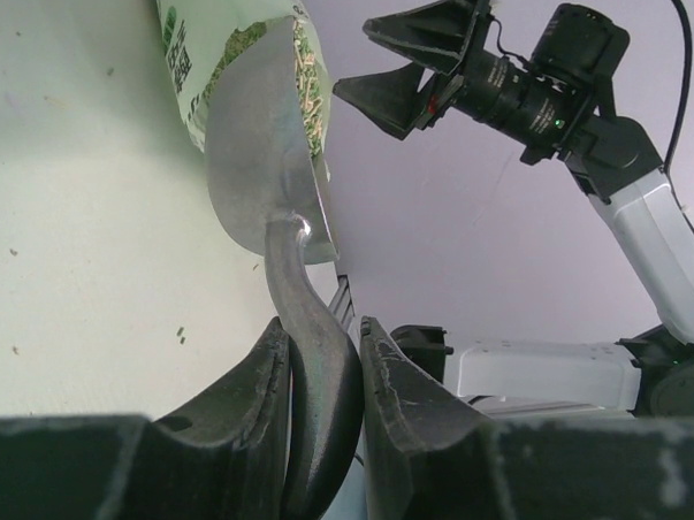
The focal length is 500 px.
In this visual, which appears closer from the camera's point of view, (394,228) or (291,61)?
(291,61)

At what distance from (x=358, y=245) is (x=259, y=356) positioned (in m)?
0.752

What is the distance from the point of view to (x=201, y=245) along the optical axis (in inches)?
14.03

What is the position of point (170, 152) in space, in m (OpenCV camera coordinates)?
(-0.120, -0.073, 0.334)

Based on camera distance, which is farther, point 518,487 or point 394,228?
point 394,228

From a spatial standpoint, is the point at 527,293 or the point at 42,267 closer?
the point at 42,267

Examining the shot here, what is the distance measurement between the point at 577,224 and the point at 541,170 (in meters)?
0.105

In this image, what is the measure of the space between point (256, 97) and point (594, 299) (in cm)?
80.0

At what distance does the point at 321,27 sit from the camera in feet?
2.525

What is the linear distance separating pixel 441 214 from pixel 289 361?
731 mm

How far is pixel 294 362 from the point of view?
0.122 metres

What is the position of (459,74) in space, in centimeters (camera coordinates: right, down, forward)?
(9.5, -15.7, 42.1)

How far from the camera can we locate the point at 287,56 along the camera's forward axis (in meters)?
0.166

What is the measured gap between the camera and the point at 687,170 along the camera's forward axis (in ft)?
2.461

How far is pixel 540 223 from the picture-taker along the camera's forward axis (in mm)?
803

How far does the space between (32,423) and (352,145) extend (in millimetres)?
803

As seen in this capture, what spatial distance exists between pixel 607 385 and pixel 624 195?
19.3 cm

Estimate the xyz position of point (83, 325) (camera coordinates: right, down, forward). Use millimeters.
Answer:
(-122, 30, 224)

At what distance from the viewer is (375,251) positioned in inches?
33.65

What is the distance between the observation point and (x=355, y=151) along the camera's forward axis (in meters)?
0.813

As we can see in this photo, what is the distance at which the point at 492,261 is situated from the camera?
0.831 m

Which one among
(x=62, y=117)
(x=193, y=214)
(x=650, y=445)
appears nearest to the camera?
(x=650, y=445)

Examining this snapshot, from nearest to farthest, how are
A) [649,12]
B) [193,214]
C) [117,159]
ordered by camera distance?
[117,159] → [193,214] → [649,12]
